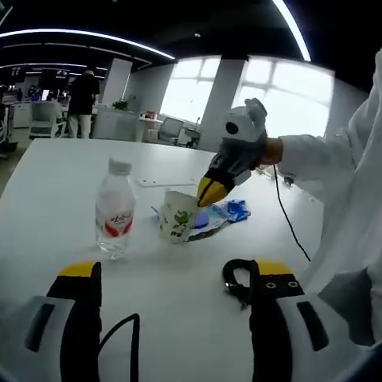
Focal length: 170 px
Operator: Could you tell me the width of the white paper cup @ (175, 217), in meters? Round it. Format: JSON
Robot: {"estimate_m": 0.06}
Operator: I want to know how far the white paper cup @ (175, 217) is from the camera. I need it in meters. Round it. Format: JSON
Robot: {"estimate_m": 0.26}
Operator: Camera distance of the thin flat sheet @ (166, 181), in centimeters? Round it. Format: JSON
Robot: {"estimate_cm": 64}
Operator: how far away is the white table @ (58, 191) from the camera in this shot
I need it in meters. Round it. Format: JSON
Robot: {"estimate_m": 0.38}
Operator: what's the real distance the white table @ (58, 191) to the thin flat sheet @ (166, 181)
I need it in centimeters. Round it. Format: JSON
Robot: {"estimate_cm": 39}
